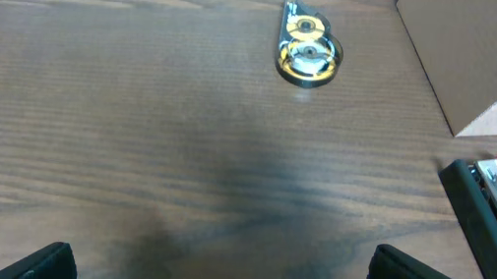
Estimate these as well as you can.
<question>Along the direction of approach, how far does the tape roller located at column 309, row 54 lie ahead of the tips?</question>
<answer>The tape roller located at column 309, row 54 is 16.4 centimetres ahead.</answer>
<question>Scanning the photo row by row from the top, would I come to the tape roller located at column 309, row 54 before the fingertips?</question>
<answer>Yes.</answer>
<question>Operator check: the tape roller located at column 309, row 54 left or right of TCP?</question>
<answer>Right, I think.</answer>
